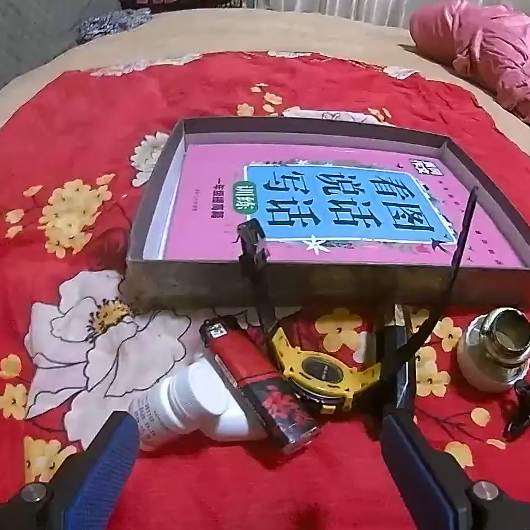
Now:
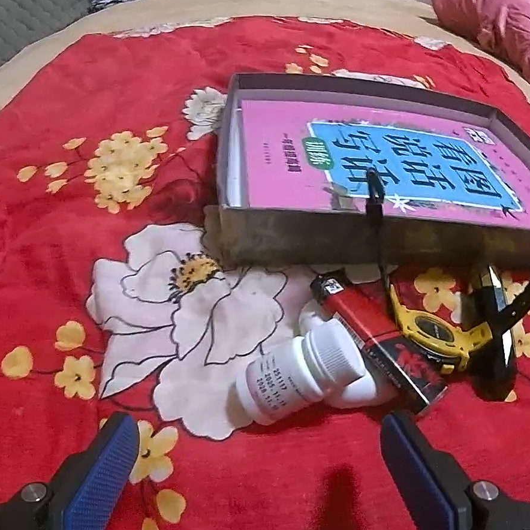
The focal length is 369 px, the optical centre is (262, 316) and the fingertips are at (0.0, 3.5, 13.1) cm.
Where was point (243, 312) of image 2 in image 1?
[146, 352]
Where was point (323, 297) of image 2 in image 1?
[207, 341]
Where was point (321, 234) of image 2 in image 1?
[224, 280]
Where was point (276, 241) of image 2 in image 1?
[180, 289]
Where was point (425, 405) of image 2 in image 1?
[288, 444]
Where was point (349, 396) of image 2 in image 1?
[222, 430]
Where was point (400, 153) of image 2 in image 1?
[329, 192]
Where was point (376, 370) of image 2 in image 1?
[247, 408]
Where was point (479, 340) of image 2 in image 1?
[367, 381]
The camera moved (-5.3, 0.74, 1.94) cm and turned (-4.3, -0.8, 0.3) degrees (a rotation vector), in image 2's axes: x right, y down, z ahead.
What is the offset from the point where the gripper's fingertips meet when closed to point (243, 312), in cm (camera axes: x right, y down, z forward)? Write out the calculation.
In image 1: (146, 352)
Lens distortion: small
Corrected for the turn = (146, 352) rotated by (4.3, 0.8, -0.3) degrees = (152, 325)
Shift in x = 152 - 243 = -91 px
Pixels from centre = 152 - 262 = -110 px
Depth = (focal length * move right - pixels from centre * move ahead) / shift = (369 * (-5.3) - (-110) * 1.94) / (-91) = (-1955.7 - (-213.4)) / (-91) = -1742.3 / (-91) = 19.1 cm
Right of the camera = (x - centre x) * depth / focal length = (243 - 262) * 19.1 / 369 = -1.0 cm
Down from the camera = (y - centre y) * depth / focal length = (312 - 316) * 19.1 / 369 = -0.2 cm
Offset = (right, down, depth) - fingertips = (-1.0, -0.2, 19.1) - (0.0, 3.5, 13.1) = (-1.0, -3.7, 6.0) cm
Would the fingertips close on that exact spot? no
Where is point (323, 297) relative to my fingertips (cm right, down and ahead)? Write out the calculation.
In image 1: (207, 341)
Lens distortion: small
Corrected for the turn = (207, 341) rotated by (4.3, 0.8, -0.3) degrees = (212, 314)
Shift in x = 212 - 323 = -111 px
Pixels from centre = 212 - 262 = -50 px
Depth = (focal length * move right - pixels from centre * move ahead) / shift = (369 * (-5.3) - (-50) * 1.94) / (-111) = (-1955.7 - (-97)) / (-111) = -1858.7 / (-111) = 16.7 cm
Right of the camera = (x - centre x) * depth / focal length = (323 - 262) * 16.7 / 369 = 2.8 cm
Down from the camera = (y - centre y) * depth / focal length = (297 - 316) * 16.7 / 369 = -0.9 cm
Offset = (right, down, depth) - fingertips = (2.8, -0.9, 16.7) - (0.0, 3.5, 13.1) = (2.8, -4.4, 3.6) cm
Would the fingertips close on that exact spot? no
